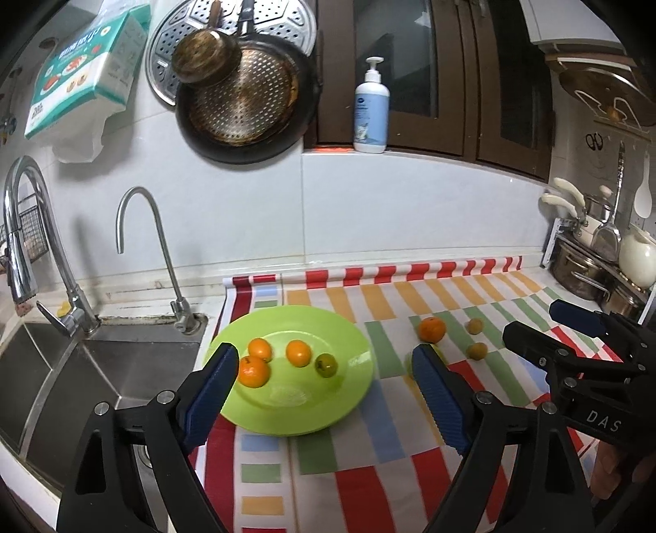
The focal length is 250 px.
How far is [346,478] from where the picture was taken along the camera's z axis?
186 millimetres

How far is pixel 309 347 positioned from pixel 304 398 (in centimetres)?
6.6

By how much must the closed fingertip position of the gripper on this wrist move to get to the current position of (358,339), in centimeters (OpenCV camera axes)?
(4.6, 4.8, 20.8)

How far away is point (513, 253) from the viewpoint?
53.9 cm

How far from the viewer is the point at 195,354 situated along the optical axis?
1.153ft

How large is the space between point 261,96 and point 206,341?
376 mm

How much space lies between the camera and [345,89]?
0.378 m

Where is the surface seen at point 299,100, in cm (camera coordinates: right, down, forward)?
(-3.7, -25.7, 29.6)

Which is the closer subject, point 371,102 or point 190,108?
point 190,108

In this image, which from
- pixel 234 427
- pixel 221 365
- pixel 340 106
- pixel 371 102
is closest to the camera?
pixel 221 365

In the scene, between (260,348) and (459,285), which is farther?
(459,285)

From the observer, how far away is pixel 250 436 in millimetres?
224

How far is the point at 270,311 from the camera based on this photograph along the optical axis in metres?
0.389

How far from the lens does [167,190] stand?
0.361 meters

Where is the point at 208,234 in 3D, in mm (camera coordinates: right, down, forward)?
(-212, -80, 418)

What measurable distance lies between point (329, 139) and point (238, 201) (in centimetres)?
20.6

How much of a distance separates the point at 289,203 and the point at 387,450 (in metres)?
0.389

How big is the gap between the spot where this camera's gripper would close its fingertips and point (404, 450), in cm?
18.4

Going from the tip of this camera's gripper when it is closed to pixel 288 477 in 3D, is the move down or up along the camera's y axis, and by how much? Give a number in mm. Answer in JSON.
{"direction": "down", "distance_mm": 157}

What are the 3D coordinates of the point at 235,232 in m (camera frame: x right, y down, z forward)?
(-0.161, -0.082, 0.425)

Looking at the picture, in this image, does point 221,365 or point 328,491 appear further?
point 328,491

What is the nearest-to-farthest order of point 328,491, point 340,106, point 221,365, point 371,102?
point 221,365, point 328,491, point 371,102, point 340,106

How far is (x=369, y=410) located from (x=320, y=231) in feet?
1.019

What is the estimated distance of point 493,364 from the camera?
11.72 inches

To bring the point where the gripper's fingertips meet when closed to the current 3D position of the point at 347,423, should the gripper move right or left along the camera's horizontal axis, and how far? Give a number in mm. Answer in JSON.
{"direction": "right", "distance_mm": 24}

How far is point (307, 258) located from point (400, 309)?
0.195m

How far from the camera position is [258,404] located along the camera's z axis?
0.842 feet
